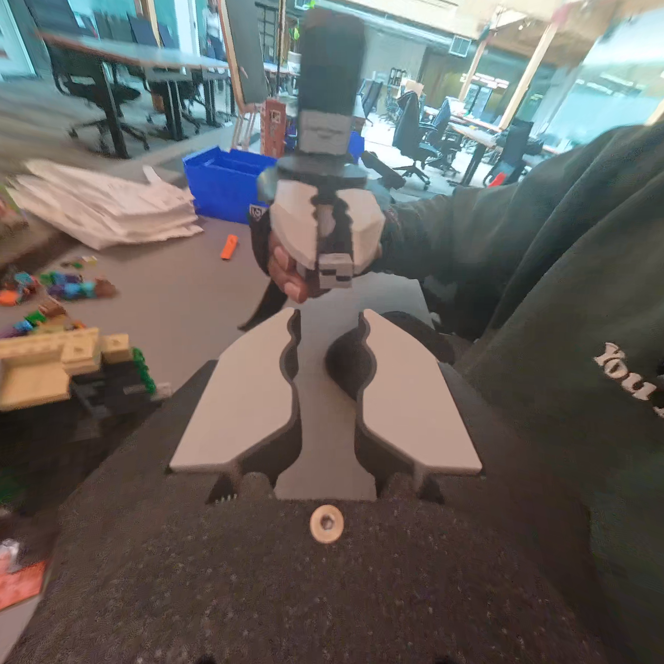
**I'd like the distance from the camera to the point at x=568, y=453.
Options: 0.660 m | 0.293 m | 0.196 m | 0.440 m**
0.196 m

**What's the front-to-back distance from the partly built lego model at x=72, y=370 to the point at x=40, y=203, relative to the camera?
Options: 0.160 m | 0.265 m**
0.265 m

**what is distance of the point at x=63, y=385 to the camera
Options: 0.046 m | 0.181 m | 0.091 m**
0.181 m

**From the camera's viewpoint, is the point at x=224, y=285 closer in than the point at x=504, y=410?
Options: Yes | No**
No

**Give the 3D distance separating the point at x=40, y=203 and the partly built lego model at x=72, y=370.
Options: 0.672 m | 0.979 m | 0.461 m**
0.461 m

